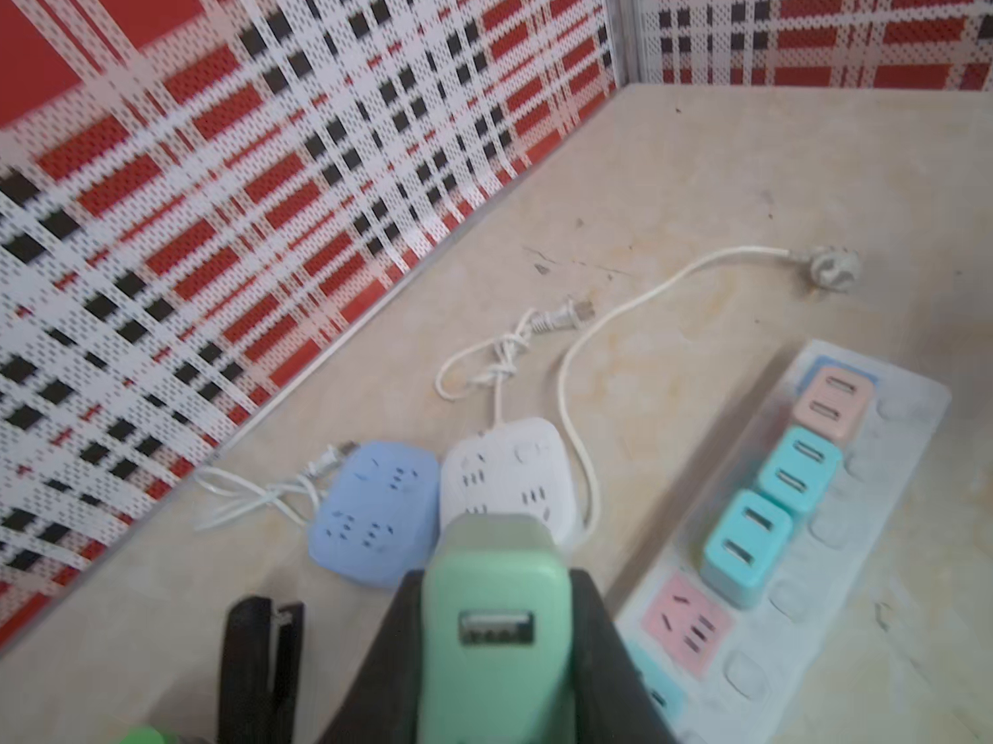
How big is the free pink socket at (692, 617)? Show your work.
Physical size: about 3.4 cm
Edges: (665, 651), (709, 598)
Apparent size = sqrt((709 - 665)^2 + (651 - 598)^2) = 69 px
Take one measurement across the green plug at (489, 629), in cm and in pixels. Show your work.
Physical size: about 2.5 cm
Edges: (423, 629), (572, 629)
Apparent size = 572 - 423 = 149 px
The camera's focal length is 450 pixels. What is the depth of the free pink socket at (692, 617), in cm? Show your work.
Distance from the camera = focal length * physical size / apparent size = 450 * 3.4 / 69 = 22.2 cm
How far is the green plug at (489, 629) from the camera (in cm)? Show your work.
Distance from the camera = focal length * physical size / apparent size = 450 * 2.5 / 149 = 7.6 cm
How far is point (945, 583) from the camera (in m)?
0.231
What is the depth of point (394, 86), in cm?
53.4
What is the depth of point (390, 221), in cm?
60.0
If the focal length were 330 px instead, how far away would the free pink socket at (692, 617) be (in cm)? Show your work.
Distance from the camera = focal length * physical size / apparent size = 330 * 3.4 / 69 = 16.3 cm
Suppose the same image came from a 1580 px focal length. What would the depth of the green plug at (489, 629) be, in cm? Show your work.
Distance from the camera = focal length * physical size / apparent size = 1580 * 2.5 / 149 = 26.5 cm
